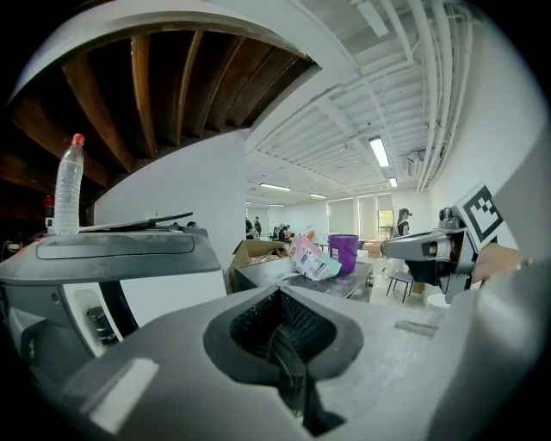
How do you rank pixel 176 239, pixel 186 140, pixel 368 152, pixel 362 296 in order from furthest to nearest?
pixel 368 152 → pixel 186 140 → pixel 362 296 → pixel 176 239

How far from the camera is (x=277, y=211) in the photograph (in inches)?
205.26

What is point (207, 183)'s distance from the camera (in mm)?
1352

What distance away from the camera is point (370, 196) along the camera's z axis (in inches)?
159.94

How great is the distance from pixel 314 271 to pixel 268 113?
5.505 feet

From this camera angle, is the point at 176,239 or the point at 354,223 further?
the point at 354,223

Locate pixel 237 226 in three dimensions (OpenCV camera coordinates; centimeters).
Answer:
(-50.5, 6.1, 162.7)

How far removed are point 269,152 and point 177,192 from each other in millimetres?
1971

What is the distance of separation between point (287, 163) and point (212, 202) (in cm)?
218.0

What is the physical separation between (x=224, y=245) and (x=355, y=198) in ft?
14.719

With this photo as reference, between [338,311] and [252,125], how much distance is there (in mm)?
2083

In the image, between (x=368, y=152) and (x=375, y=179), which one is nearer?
(x=368, y=152)

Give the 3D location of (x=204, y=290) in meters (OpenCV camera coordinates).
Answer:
(-0.161, 0.154, 0.250)

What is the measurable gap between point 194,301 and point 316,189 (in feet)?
16.042

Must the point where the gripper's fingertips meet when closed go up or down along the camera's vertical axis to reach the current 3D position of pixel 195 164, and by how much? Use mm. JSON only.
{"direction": "up", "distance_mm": 688}

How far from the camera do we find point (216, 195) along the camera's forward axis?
143.3cm

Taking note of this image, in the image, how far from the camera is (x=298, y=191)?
449.5 centimetres

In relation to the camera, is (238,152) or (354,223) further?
(354,223)

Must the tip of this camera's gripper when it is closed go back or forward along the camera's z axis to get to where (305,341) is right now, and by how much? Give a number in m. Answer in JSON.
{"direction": "back", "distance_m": 0.042}

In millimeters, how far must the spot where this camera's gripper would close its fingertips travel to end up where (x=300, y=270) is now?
480

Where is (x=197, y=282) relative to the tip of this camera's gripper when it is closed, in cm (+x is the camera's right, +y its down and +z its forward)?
(-17.6, 7.6, 12.8)

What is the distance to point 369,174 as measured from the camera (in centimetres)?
329.4

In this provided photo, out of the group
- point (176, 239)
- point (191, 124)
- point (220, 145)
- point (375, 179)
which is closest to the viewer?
point (176, 239)

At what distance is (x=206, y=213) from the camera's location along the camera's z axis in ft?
4.433

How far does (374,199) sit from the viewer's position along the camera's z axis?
13.012ft

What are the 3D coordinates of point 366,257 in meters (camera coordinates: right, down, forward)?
(2.125, 0.847, 2.665)

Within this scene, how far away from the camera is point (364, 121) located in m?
1.392
